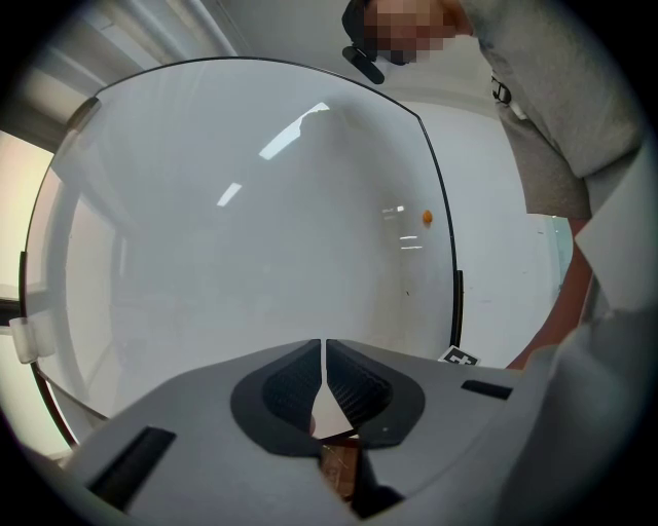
(1) Estimate how far the surface at (285, 236) lies from the whiteboard @ (257, 205) in the physical scene. [centimetres] Reply in plain English.
Solution: They're about 5.7 centimetres apart.
(2) What is the distance between the camera and the surface at (400, 173)? [centimetres] Reply in plain English.
Solution: Estimated at 29.8 centimetres.
(3) At what distance from the camera does the whiteboard @ (257, 205) appear? [centimetres] Reply in plain English.
Solution: Maybe 19.0 centimetres.
(4) Check if the surface at (285, 236) is closer to camera than the surface at (412, 162). Return a boolean.
Solution: true
(5) Could you estimate how far the surface at (292, 179) is from the camera? [centimetres] Reply in plain English.
Solution: It's roughly 21.0 centimetres from the lens.
(6) I want to know how far the surface at (372, 338) is from the camera. [centimetres] Reply in plain English.
Solution: 24.4 centimetres from the camera.
